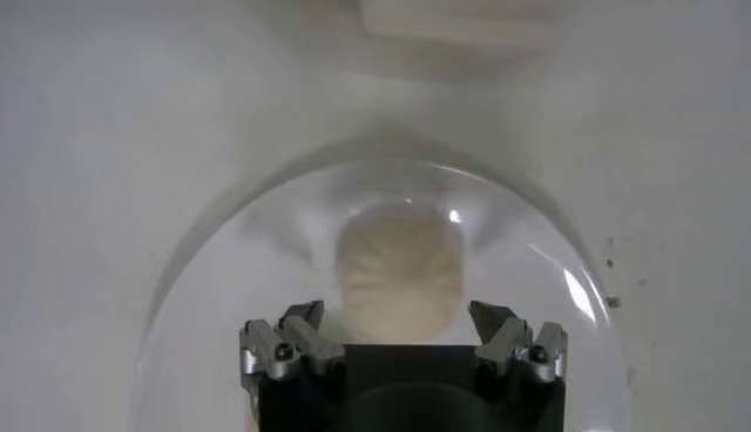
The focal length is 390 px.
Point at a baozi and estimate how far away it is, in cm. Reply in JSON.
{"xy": [399, 275], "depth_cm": 25.7}
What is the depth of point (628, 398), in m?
0.286
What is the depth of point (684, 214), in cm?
29.9
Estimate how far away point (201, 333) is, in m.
0.231
